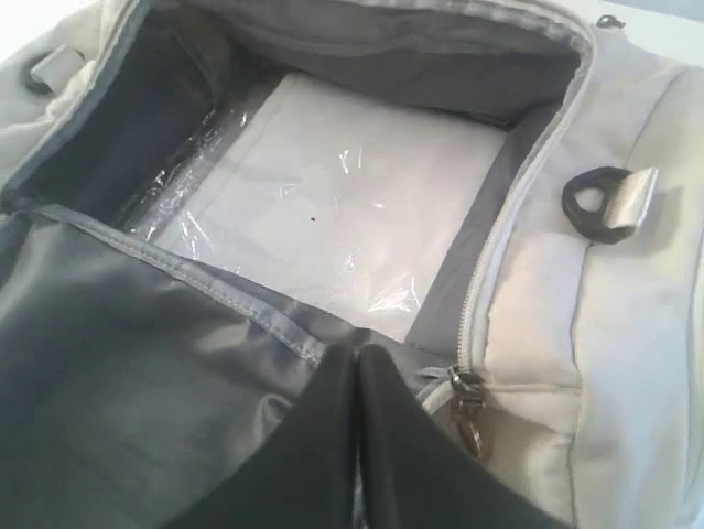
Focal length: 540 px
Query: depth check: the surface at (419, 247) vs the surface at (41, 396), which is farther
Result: The surface at (419, 247)
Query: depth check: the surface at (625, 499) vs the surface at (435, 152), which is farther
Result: The surface at (435, 152)
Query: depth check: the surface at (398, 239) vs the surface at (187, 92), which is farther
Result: The surface at (187, 92)
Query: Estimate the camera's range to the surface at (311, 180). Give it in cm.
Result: Approximately 40.9 centimeters
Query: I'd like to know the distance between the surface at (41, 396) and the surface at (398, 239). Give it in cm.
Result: Approximately 23.1 centimeters
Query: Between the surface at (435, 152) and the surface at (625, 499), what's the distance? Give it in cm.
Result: Approximately 27.5 centimeters
